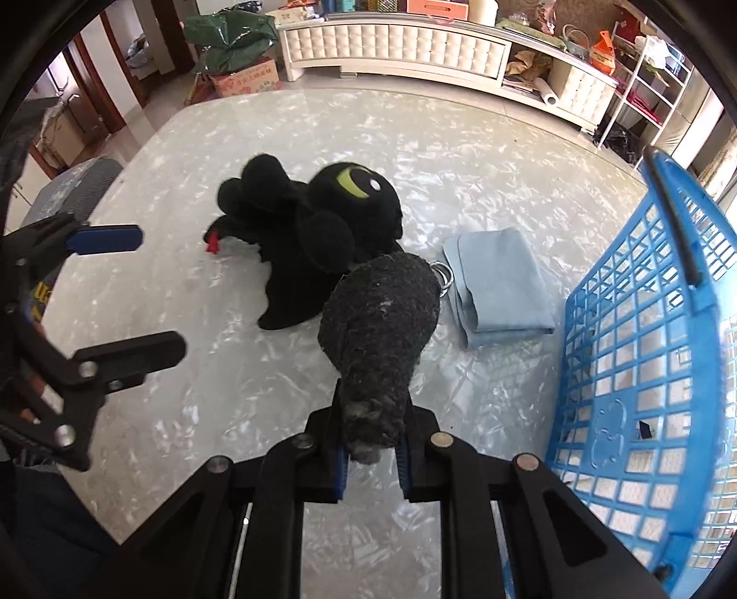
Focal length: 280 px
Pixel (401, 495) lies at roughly 12.5cm from the camera.
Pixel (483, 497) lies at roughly 5.1cm from the camera.
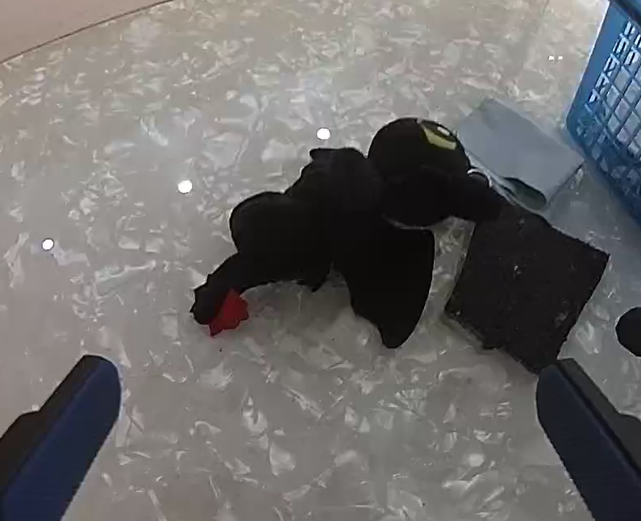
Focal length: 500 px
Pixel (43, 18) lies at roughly 98.8cm from the camera.
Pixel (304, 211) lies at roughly 22.1cm from the camera.
